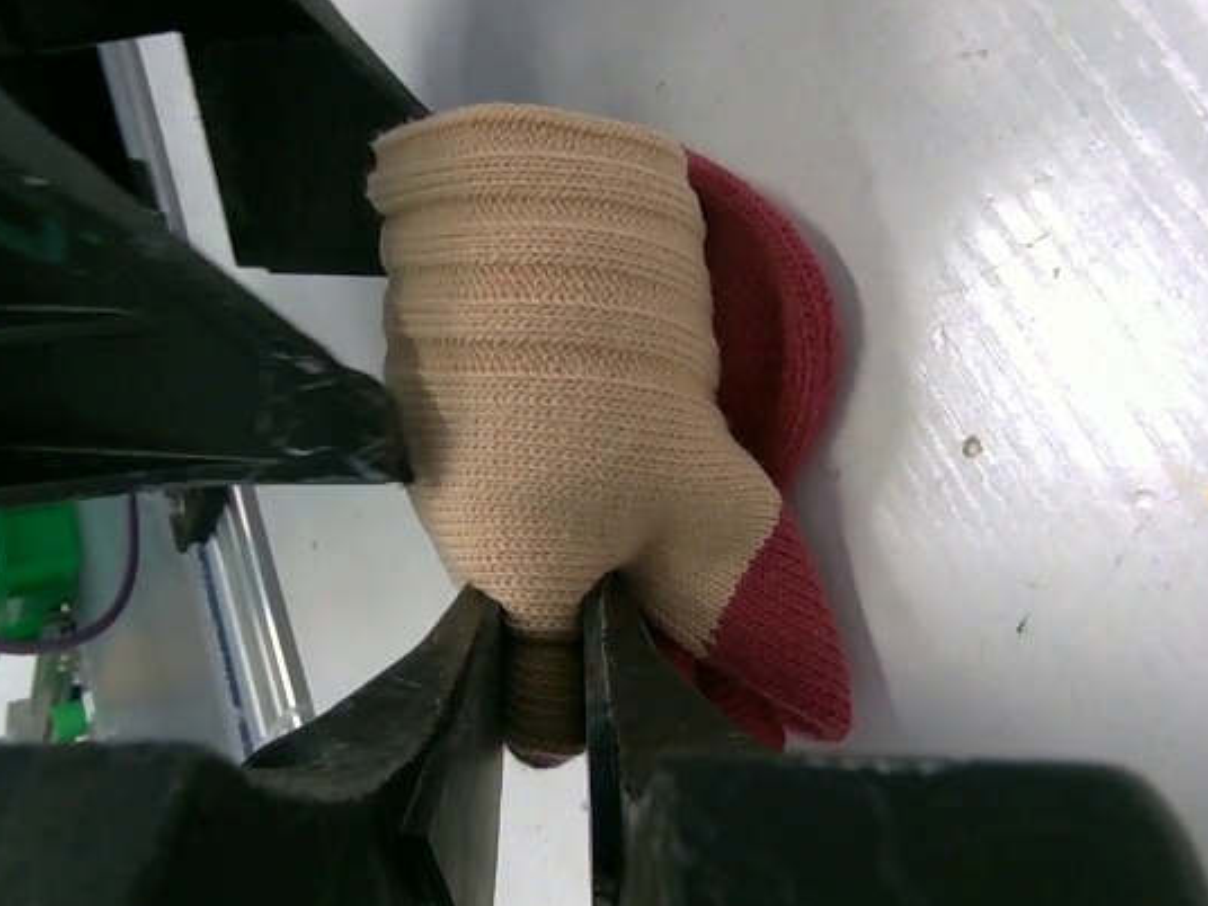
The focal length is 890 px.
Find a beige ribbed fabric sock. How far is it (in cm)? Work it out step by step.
Pixel: (578, 458)
Edges: (414, 461), (716, 377)
Size in pixels = sqrt((716 - 414)^2 + (461 - 377)^2) = 313 px
Physical size ≈ 4.5 cm
Depth = focal length * physical size / size in pixels = 890 * 4.5 / 313 = 12.8 cm
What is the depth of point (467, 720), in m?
0.090
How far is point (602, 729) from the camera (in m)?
0.082
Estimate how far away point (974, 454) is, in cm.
11.8
